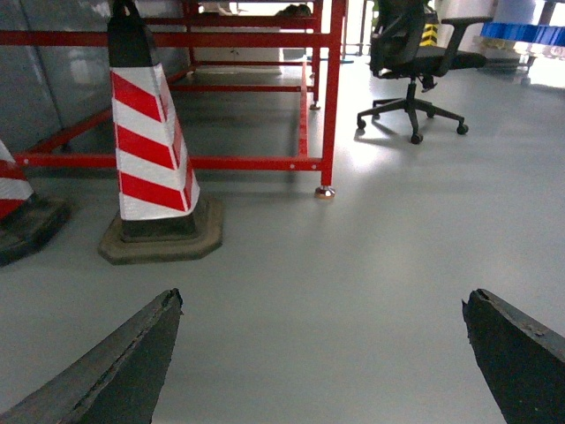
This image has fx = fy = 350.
- Figure out whether point (316, 41) or point (146, 71) is nearer the camera.
a. point (146, 71) b. point (316, 41)
- a.
- Find the distance between point (216, 266) and the camera.
a. 40.0 inches b. 23.3 inches c. 13.5 inches d. 68.7 inches
- a.
- how far away is point (339, 14) from the camera in this shot
a. 20.7 inches b. 40.9 inches c. 81.1 inches d. 160.6 inches
- b.
- Is point (508, 306) more remote from the camera than point (401, 171)?
a. No b. Yes
- a.
